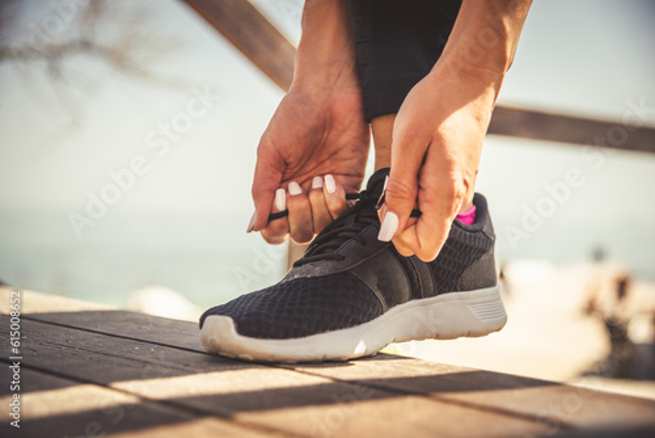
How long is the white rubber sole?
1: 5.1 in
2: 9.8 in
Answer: 2
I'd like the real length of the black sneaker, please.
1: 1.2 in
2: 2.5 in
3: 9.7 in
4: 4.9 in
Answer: 3
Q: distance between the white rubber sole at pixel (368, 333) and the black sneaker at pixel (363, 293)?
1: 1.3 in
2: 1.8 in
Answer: 1
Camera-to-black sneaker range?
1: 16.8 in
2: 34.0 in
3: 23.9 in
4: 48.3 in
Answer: 3
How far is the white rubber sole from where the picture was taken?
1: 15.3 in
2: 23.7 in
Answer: 2
